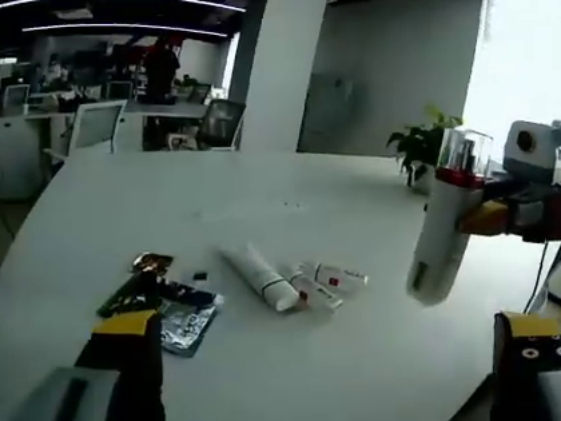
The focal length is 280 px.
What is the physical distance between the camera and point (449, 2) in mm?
1923

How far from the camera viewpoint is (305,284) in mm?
413

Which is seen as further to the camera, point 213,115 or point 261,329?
point 213,115

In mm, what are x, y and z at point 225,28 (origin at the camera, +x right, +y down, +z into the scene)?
(-1320, -3697, 4919)

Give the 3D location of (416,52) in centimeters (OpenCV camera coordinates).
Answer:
(140.7, -170.6, 243.1)

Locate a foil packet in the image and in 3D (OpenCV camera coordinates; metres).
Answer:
(172, 317), at (-0.148, 0.142, 0.339)

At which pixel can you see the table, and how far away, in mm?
(339, 377), 286 mm

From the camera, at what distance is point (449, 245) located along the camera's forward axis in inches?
8.00

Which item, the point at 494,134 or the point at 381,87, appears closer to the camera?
the point at 494,134

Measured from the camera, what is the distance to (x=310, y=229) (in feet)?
2.088

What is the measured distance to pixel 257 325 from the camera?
1.174 feet

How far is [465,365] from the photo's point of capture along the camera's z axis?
11.21 inches

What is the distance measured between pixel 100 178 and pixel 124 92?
345.0 cm

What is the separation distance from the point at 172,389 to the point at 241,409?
0.076 metres

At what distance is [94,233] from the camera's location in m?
0.482

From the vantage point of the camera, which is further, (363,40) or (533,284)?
(363,40)

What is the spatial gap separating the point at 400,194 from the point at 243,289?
76.0 cm

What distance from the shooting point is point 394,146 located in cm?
285.8

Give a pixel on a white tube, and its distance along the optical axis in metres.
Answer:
(262,274), 0.424 metres

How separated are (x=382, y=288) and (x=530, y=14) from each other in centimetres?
281.2
